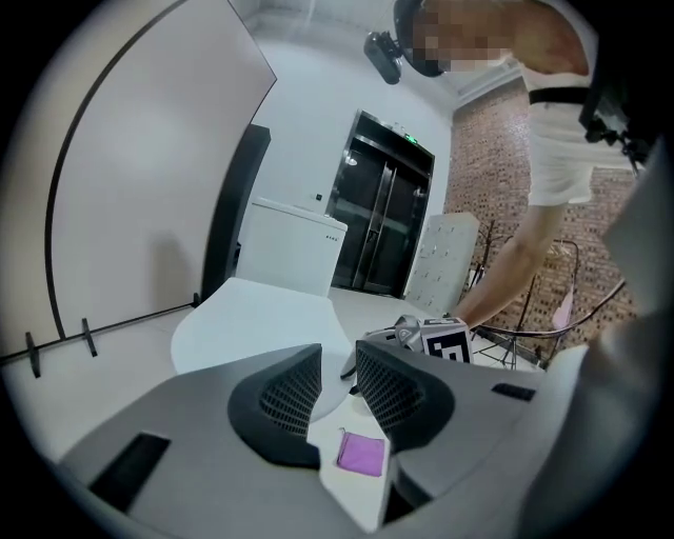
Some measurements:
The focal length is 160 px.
Let me know whether the point at (435, 148) is farther from the camera than 6.7 m. (yes/no)
Answer:
no
I need to know which of the point at (467, 223) and the point at (450, 185) is farther from the camera.
Answer:
the point at (450, 185)
The point at (344, 377) vs the point at (437, 247): is the first one nearer the camera? (yes/no)
Answer:
yes
depth of the point at (467, 287)
Answer:
2.28 m
Tell me the distance between the camera and the point at (280, 155).
Answer:
2.07 m
Please determine how far apart the point at (280, 155) and the point at (344, 377) are.
Answer:
2.78 m
